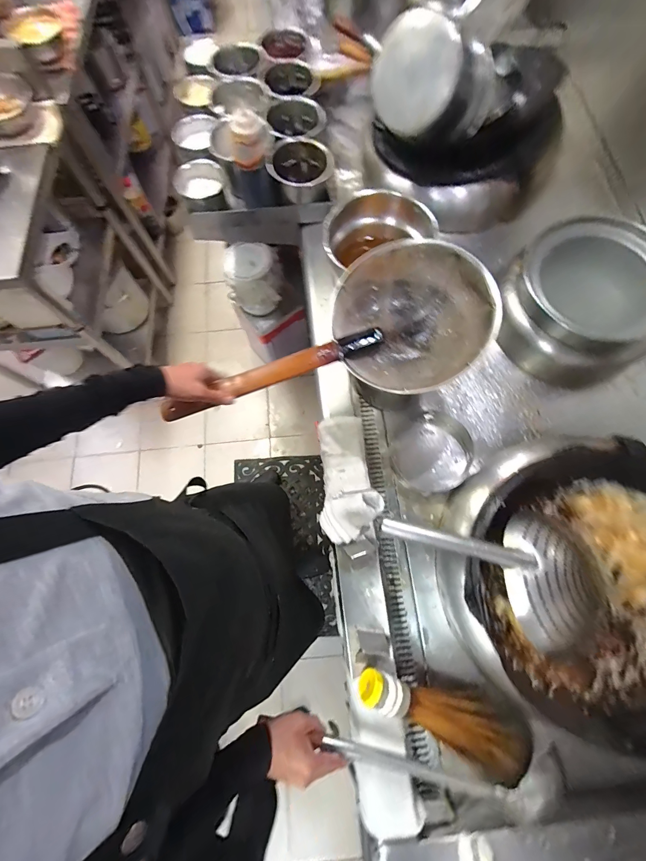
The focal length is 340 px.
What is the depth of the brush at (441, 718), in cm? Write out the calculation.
Edge pixels: (363, 668), (529, 764)
Real size parallel to the image plane ≈ 33.3 cm
Apparent size = √((529 − 363)² + (764 − 668)²) = 192 px
Distance from the camera = focal length × real size / apparent size = 340 × 33.3 / 192 = 59.0 cm
